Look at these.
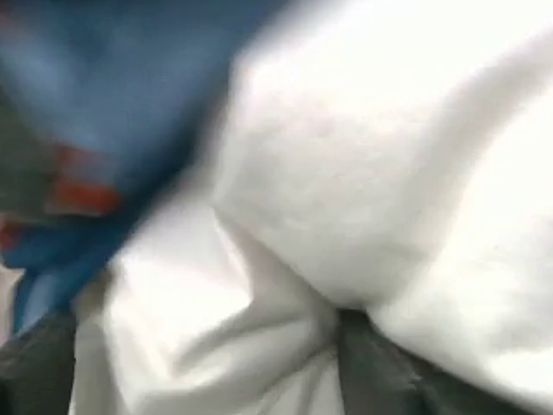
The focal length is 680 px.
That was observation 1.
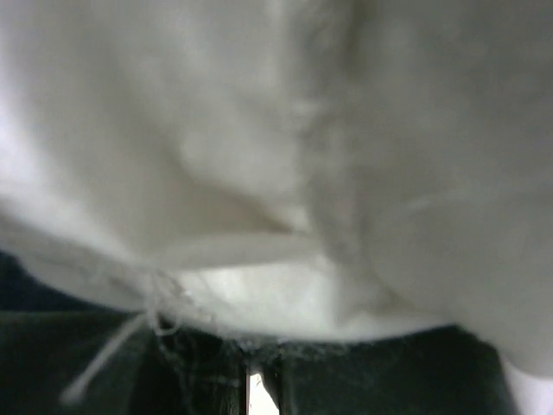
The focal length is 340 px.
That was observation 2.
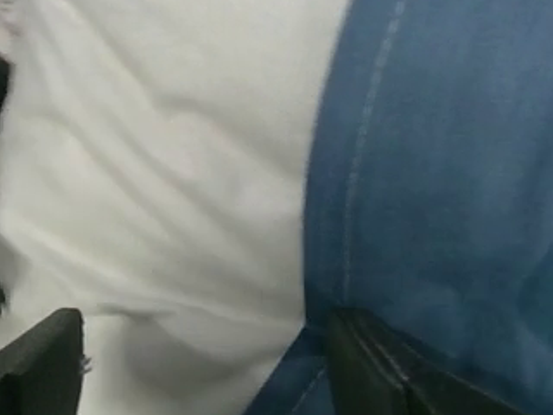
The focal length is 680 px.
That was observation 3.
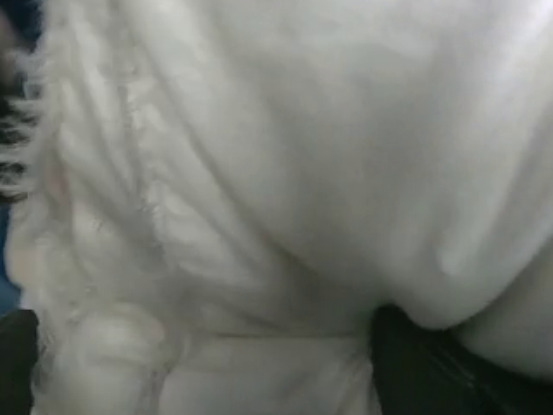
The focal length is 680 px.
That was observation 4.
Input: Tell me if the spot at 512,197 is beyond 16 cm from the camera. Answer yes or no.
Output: no
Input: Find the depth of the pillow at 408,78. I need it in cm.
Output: 8.9 cm
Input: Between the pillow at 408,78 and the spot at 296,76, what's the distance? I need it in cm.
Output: 1.6 cm
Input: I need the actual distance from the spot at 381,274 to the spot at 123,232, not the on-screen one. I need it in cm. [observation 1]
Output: 5.3 cm
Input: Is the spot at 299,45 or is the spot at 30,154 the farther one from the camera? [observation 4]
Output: the spot at 30,154
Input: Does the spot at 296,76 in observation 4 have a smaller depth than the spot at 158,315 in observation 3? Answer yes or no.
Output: yes
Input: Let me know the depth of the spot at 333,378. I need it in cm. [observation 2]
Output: 3.1 cm
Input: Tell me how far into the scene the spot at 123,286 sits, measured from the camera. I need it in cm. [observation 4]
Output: 13.2 cm
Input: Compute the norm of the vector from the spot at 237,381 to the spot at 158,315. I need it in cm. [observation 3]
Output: 2.4 cm
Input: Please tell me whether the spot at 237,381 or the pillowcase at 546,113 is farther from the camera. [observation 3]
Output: the spot at 237,381
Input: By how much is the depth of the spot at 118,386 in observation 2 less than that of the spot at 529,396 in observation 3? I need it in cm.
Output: 9.8 cm
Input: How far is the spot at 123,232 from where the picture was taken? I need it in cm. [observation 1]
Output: 13.4 cm
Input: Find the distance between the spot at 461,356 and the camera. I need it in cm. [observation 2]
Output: 3.2 cm
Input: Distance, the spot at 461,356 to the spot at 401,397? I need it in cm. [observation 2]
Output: 0.7 cm
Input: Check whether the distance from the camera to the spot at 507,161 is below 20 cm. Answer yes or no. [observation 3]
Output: yes
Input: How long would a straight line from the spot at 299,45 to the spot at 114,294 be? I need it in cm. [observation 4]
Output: 6.6 cm
